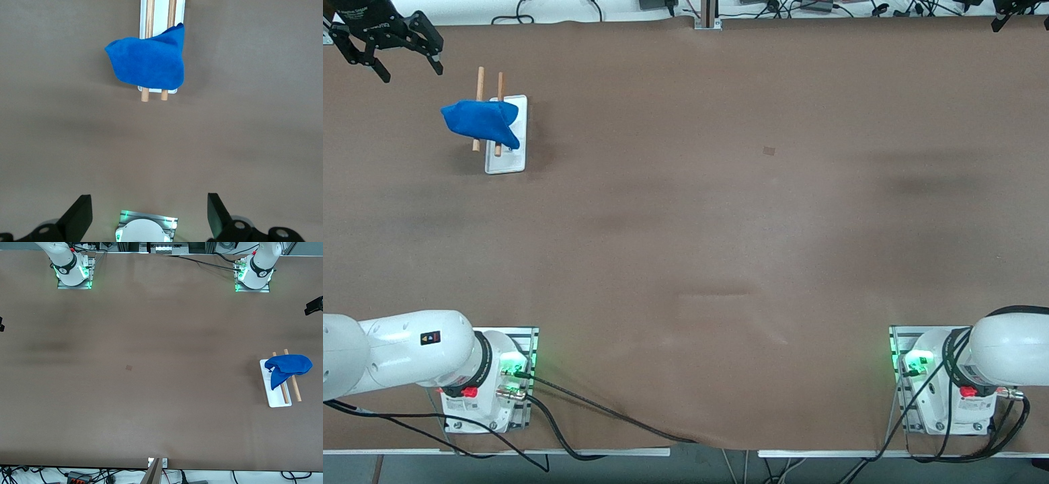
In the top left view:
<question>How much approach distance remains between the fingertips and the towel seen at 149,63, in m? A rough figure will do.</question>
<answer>0.21 m</answer>
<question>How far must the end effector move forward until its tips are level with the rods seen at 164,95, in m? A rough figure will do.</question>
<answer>0.28 m</answer>
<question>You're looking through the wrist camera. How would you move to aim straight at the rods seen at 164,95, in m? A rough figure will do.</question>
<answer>right by 0.01 m, up by 0.10 m</answer>
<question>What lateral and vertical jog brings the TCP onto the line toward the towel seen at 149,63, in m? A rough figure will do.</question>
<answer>left by 0.01 m, up by 0.15 m</answer>
